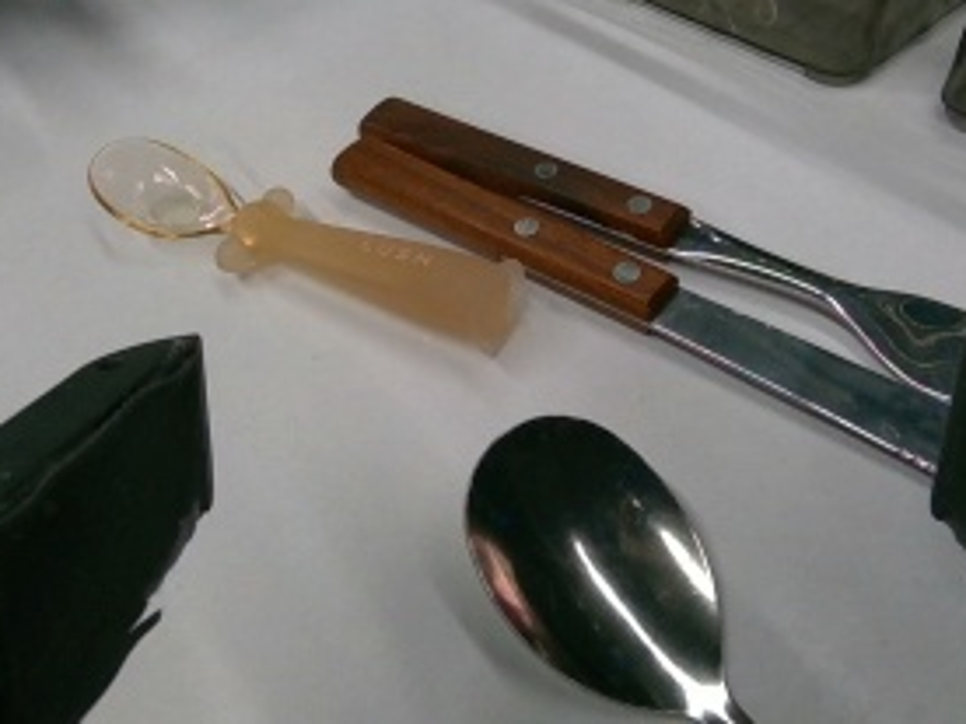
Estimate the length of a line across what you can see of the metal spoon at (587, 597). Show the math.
Physical size ≈ 3.3 cm
Opposite edges: (521, 631), (699, 542)
Size in pixels = √((699 − 521)² + (631 − 542)²) = 199 px
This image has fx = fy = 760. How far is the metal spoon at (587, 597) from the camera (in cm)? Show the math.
Depth = focal length × physical size ÷ size in pixels = 760 × 3.3 ÷ 199 = 12.6 cm
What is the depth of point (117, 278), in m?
0.201
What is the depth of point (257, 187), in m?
0.218
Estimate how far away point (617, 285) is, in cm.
16.4
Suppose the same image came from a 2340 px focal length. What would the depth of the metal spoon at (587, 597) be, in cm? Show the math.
Depth = focal length × physical size ÷ size in pixels = 2340 × 3.3 ÷ 199 = 38.8 cm
